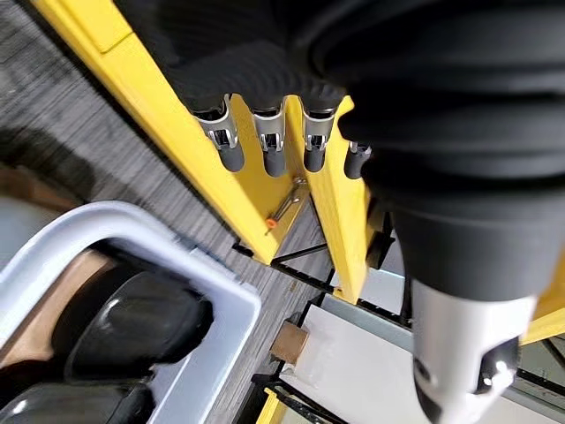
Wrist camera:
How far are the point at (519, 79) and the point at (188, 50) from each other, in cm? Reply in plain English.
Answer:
The distance of the point at (519, 79) from the point at (188, 50) is about 7.5 centimetres.
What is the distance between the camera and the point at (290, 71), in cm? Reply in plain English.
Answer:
The point at (290, 71) has a depth from the camera of 8.0 centimetres.
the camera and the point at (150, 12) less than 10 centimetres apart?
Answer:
Yes
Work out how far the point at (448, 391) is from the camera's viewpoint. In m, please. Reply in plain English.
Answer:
The distance between the lens and the point at (448, 391) is 0.071 metres.
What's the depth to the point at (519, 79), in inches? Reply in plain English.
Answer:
Along the camera's viewing axis, the point at (519, 79) is 1.6 inches out.
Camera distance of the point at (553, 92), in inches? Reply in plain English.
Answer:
The z-distance from the camera to the point at (553, 92) is 1.7 inches.
